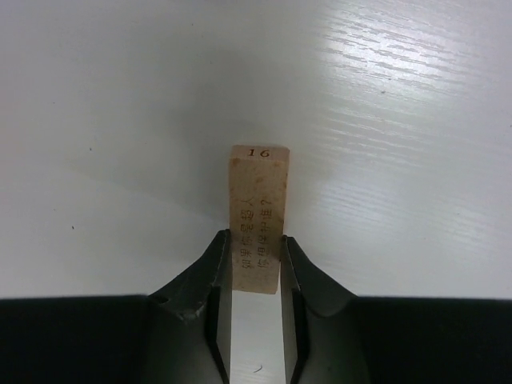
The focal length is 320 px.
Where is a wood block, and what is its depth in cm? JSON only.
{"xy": [258, 168], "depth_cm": 13.0}
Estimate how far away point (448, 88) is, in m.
0.119
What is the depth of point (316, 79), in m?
0.121
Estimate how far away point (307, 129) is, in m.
0.131
